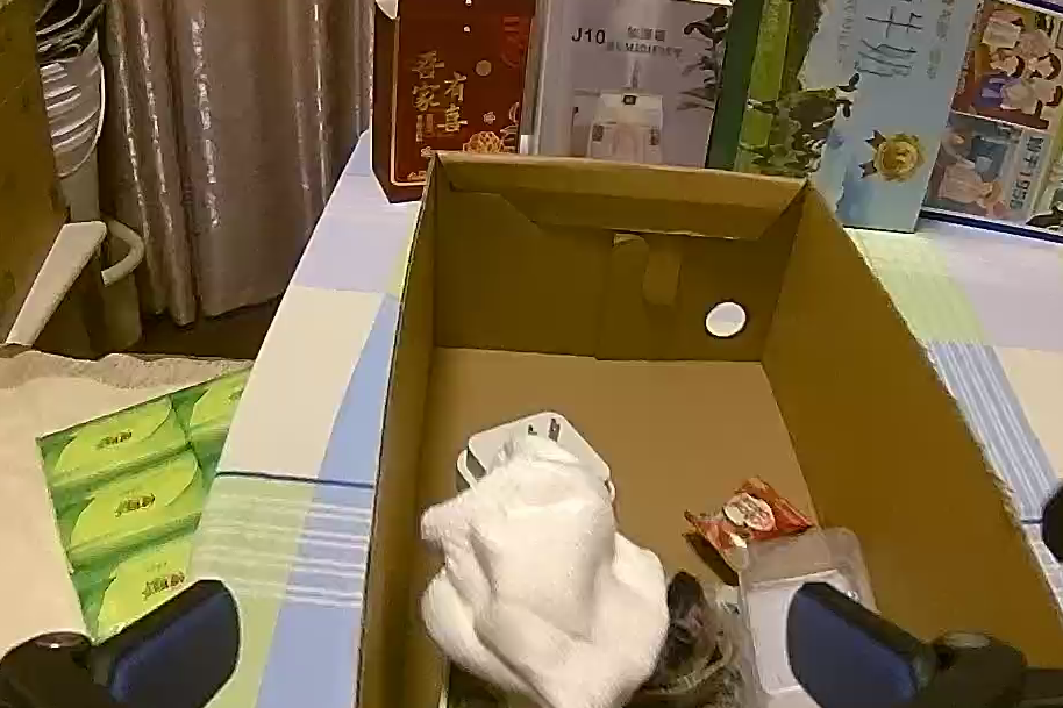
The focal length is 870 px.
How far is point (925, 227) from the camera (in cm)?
71.0
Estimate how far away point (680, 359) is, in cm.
52.4
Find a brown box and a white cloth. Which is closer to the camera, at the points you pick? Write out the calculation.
Brown box: pixel (559, 284), depth ~ 49.3 cm
White cloth: pixel (540, 599), depth ~ 26.2 cm
Compare the depths: 26.2 < 49.3
Closer: white cloth
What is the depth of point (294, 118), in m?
1.593
